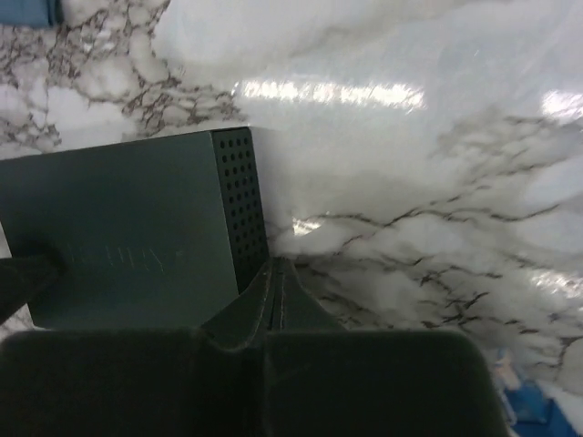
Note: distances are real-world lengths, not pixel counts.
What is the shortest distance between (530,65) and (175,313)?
0.152 meters

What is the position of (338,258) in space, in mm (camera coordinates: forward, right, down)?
(140, 17, 15)

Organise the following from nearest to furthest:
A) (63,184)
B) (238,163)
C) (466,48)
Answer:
(466,48) → (238,163) → (63,184)

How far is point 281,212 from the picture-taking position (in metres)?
0.146

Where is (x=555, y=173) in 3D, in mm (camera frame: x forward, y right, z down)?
(102, 76, -14)

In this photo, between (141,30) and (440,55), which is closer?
(440,55)

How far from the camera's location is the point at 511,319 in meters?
0.118

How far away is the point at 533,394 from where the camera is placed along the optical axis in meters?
0.099

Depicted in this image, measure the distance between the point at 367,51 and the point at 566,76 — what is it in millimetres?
56

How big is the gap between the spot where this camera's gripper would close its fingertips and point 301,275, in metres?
0.010

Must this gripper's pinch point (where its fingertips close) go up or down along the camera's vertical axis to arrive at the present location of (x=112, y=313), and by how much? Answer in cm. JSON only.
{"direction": "down", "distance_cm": 2.5}

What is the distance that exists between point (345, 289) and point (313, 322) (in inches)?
2.46

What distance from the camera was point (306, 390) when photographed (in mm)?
31

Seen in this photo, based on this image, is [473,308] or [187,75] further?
[187,75]

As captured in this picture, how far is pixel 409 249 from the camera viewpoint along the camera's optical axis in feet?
0.417

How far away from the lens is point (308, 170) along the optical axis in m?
0.136

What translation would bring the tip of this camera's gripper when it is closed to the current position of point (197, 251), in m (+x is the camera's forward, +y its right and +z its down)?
(-0.012, -0.031, -0.008)

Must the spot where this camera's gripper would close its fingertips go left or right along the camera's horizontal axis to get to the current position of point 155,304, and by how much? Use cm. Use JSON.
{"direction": "left", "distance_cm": 5.4}

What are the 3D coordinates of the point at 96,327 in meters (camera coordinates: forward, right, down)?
(0.176, -0.098, 0.053)

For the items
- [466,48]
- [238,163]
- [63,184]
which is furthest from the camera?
[63,184]

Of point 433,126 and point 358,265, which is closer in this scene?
point 433,126

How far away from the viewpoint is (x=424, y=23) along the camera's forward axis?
106 mm

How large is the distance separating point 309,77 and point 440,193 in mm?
60

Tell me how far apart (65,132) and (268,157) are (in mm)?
126

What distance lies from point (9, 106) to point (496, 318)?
0.888 ft

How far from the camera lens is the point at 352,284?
0.462 ft

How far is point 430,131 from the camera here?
0.372 ft
